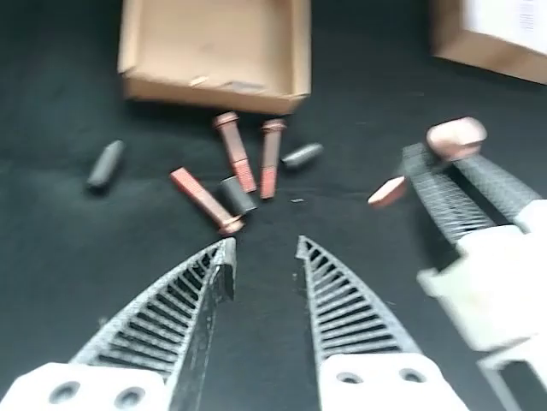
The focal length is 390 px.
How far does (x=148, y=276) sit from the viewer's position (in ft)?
1.037

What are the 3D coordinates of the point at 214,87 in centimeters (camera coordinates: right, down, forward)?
(-4.3, -9.8, 33.8)

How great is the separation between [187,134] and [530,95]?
1.510ft

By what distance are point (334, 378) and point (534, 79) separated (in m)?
0.595

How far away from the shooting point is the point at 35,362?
28.0 cm

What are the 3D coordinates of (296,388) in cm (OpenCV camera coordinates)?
(2.6, 15.5, 32.4)

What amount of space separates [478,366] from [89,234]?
378 millimetres

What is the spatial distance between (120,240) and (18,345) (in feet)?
0.330

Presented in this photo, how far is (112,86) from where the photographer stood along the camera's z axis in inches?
13.68

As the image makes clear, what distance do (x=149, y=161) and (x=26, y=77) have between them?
12.1 centimetres

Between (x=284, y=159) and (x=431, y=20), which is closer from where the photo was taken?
(x=284, y=159)

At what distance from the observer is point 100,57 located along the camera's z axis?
353 mm

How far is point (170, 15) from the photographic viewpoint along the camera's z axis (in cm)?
37.3

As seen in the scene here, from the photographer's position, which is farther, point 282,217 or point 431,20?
point 431,20

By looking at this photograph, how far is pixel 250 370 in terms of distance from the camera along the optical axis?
317mm

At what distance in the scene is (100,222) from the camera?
0.317 metres

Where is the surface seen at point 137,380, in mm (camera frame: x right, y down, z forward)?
(-23, 33, 71)

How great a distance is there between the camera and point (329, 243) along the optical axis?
0.369 meters

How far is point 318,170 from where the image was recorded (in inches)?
15.23
